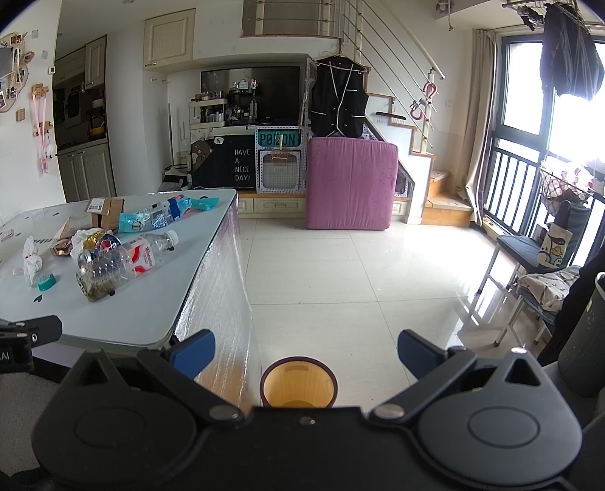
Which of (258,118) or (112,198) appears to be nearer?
(112,198)

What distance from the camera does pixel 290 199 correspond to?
2.450m

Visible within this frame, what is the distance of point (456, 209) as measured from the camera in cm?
253.4

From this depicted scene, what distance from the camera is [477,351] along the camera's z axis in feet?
4.161

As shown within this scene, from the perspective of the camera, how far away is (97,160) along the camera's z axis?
203.2 cm

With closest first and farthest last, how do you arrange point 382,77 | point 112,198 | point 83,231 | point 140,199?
point 83,231 → point 112,198 → point 140,199 → point 382,77

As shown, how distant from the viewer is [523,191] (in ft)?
6.664

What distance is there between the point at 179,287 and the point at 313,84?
2057 mm

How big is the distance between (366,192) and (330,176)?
1.072 feet

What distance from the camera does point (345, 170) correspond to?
6.942 ft

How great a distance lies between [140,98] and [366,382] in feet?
8.786

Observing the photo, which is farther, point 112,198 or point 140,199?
point 140,199

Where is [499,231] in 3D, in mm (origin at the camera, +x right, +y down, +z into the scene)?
(1898, -307, 2347)

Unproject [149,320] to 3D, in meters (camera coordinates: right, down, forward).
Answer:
(-0.239, 0.087, 0.365)

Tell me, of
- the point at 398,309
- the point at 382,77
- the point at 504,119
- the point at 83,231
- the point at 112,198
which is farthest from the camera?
the point at 504,119

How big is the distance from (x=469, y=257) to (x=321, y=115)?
169.6 cm

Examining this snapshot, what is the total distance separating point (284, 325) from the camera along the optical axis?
1.442 metres

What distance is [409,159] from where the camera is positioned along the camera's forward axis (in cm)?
228.5

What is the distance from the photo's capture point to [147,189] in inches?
89.05

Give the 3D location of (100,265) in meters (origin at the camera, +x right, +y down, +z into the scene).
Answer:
(-0.358, 0.005, 0.383)

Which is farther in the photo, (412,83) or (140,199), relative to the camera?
(412,83)

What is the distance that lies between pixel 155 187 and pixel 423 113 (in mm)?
2557

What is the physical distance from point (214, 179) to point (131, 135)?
0.933 meters
